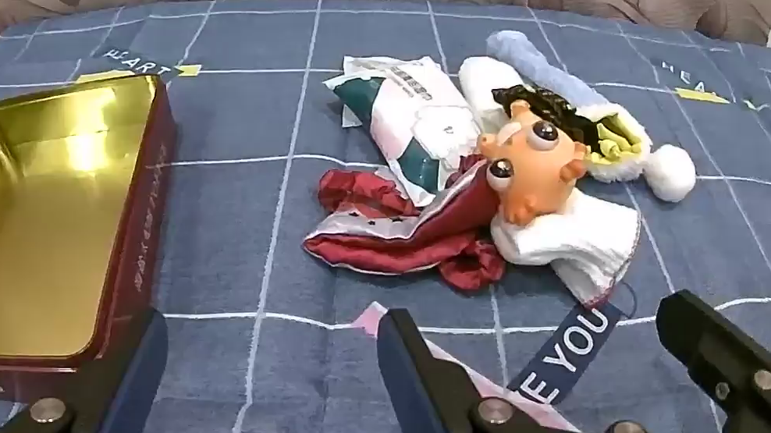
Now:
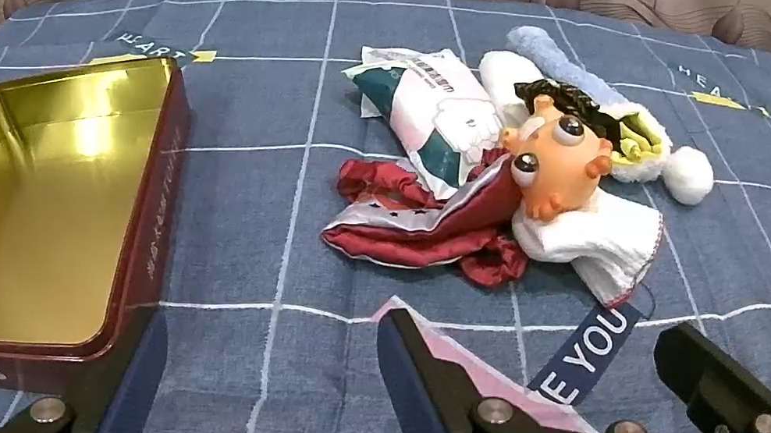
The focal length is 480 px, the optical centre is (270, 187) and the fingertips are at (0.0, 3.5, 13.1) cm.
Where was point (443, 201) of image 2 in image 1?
[421, 208]
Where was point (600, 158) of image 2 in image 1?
[574, 162]
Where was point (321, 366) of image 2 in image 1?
[303, 371]
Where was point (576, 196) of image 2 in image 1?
[552, 200]
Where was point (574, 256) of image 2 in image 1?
[551, 258]
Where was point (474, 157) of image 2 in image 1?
[453, 164]
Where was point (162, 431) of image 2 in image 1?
out of view
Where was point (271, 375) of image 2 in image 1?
[255, 381]
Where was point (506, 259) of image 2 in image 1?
[485, 263]
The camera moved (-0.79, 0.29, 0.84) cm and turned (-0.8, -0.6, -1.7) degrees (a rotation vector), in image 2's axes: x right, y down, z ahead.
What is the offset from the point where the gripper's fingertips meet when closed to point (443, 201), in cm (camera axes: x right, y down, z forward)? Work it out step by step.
Match in image 1: (421, 208)
Lens distortion: too large to triangulate
Depth by eye ≈ 25.0 cm
Right of the camera ≈ 9.5 cm
Down from the camera ≈ 0.8 cm
From the fingertips = (right, down, depth) - fingertips = (9.5, 0.8, 25.0) - (0.0, 3.5, 13.1) = (9.5, -2.7, 11.9) cm
Between the fingers? no
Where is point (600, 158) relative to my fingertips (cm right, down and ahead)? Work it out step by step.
Match in image 1: (574, 162)
Lens distortion: too large to triangulate
Depth by eye ≈ 18.7 cm
Right of the camera ≈ 15.6 cm
Down from the camera ≈ -1.3 cm
From the fingertips = (right, down, depth) - fingertips = (15.6, -1.3, 18.7) - (0.0, 3.5, 13.1) = (15.6, -4.8, 5.6) cm
Between the fingers? no
